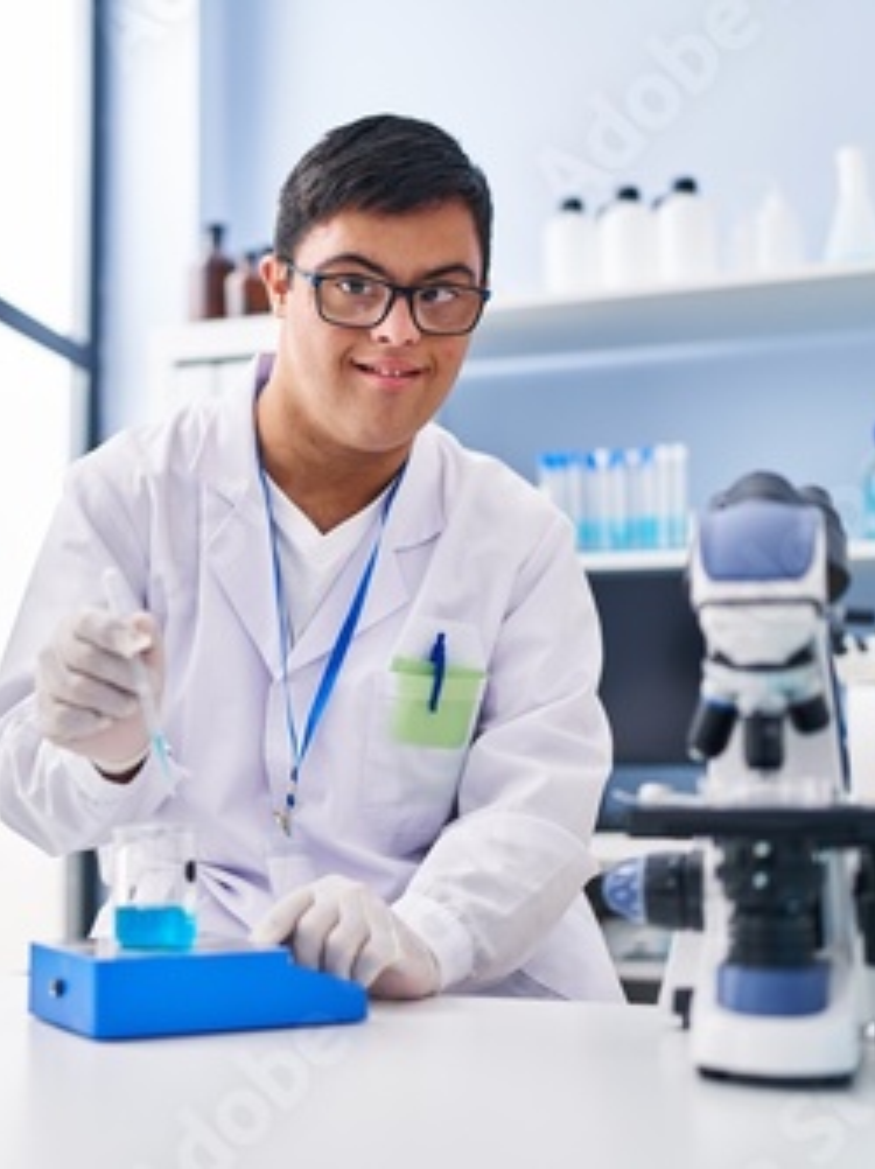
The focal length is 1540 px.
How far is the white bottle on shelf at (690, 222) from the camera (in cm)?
300.4
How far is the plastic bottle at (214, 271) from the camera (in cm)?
335.7
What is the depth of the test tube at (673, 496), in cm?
303.1
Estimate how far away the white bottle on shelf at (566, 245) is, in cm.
314.1
